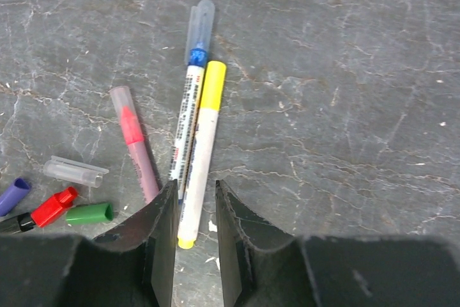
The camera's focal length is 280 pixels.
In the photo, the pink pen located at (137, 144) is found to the left of the gripper.
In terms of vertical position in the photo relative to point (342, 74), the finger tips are further down.
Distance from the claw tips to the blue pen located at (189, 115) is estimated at 50 mm.
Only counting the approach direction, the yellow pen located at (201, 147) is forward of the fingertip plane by 34 mm.
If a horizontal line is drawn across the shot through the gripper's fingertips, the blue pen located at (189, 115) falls above it.
